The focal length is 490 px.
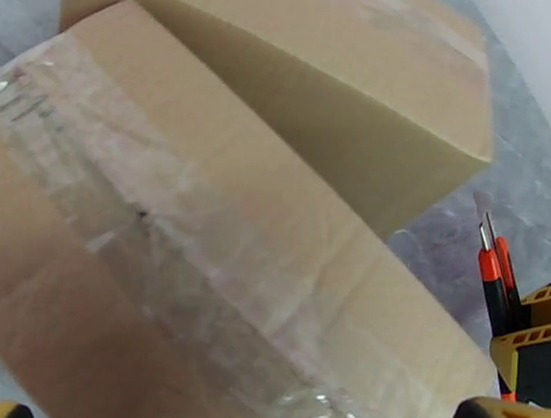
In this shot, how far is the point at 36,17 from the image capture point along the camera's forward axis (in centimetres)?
35.3

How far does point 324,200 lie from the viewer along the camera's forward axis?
189mm

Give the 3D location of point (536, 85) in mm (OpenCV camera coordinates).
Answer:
(427, -195, 688)

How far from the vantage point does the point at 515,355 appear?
27.4 centimetres

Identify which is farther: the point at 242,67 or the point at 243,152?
the point at 242,67

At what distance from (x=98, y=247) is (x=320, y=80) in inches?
4.92

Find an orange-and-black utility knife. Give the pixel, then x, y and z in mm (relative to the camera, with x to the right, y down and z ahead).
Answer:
(495, 278), at (146, 46, 297)

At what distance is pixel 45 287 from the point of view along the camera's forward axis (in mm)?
134

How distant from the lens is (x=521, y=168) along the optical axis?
53.7cm

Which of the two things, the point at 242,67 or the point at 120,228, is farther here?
the point at 242,67

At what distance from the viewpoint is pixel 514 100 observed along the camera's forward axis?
0.595 m

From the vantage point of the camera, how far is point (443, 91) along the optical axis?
9.50 inches

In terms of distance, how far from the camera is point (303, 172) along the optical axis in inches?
7.47

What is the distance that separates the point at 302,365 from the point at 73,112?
0.384 feet

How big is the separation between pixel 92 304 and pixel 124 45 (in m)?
0.103

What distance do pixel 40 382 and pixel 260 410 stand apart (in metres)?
0.068

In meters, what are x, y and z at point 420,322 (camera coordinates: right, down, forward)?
(0.058, 0.045, 0.184)
